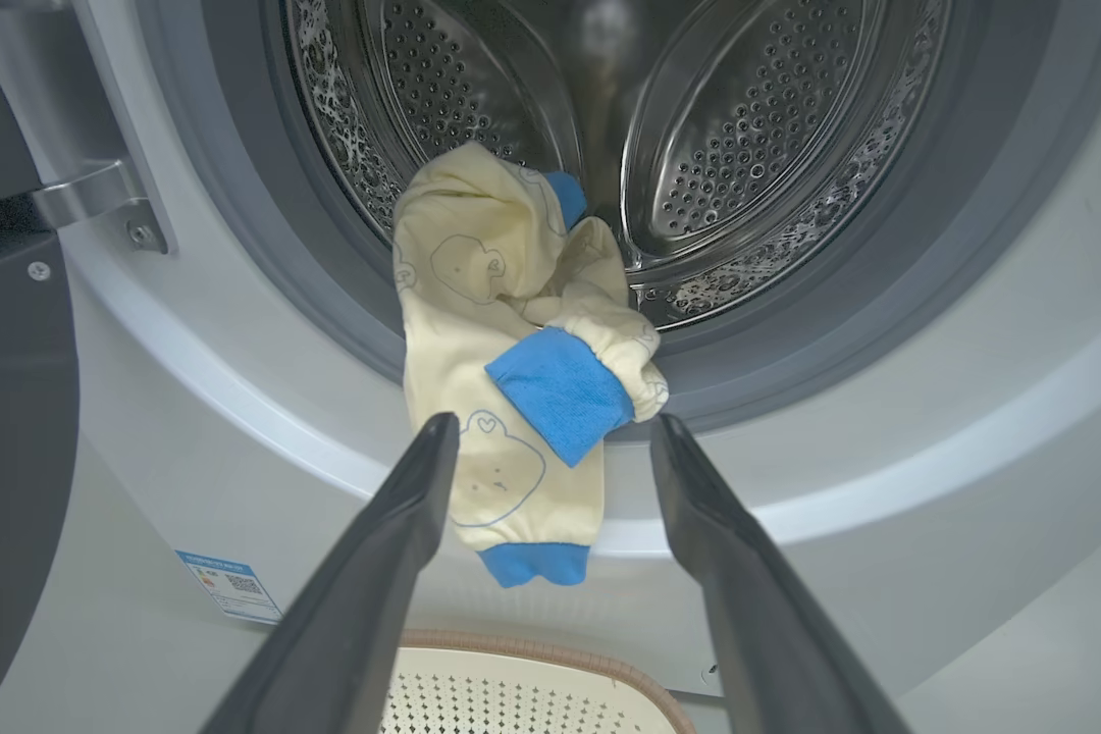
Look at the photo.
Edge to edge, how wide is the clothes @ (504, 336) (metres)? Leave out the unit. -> 0.12
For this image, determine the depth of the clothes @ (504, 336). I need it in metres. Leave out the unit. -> 0.24
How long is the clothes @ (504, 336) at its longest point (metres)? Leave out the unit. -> 0.24
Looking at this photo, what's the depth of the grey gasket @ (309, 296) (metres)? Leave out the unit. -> 0.22
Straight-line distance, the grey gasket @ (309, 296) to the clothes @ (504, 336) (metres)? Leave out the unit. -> 0.09
